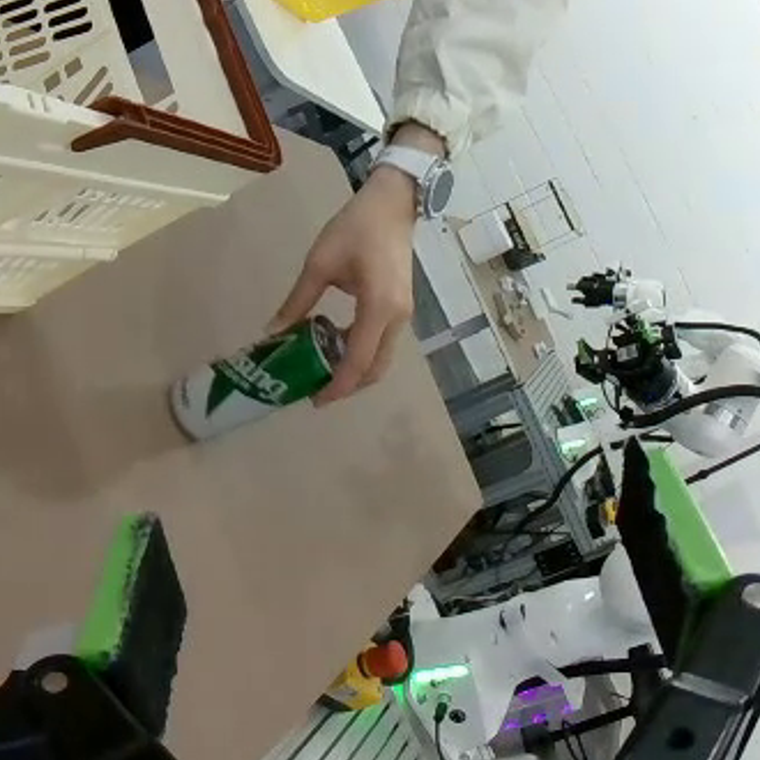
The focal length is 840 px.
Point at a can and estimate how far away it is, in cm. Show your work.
Position in the image: (284, 369)
Endpoints: (175, 418), (341, 343)
Size in the image = sqrt((341 - 175)**2 + (418 - 343)**2) = 182 px
Actual size ~ 14.0 cm
Distance = focal length * actual size / size in the image = 840 * 14.0 / 182 = 64.6 cm
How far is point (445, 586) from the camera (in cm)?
289.3
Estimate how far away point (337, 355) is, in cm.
62.1
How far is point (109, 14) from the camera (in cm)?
48.7
